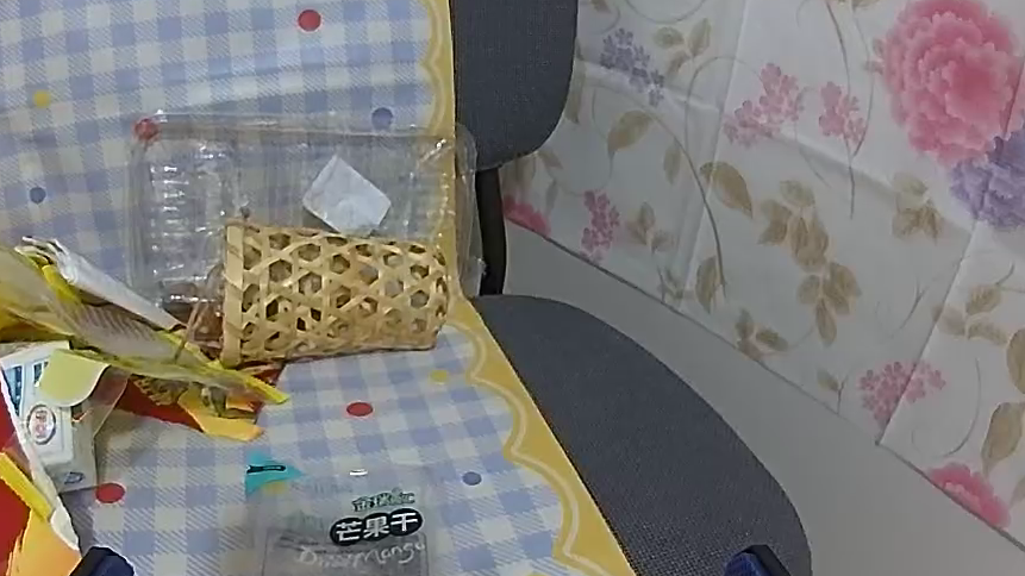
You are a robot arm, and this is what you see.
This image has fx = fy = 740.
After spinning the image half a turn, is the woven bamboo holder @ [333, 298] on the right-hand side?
yes

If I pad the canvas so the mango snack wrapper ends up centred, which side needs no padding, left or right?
right

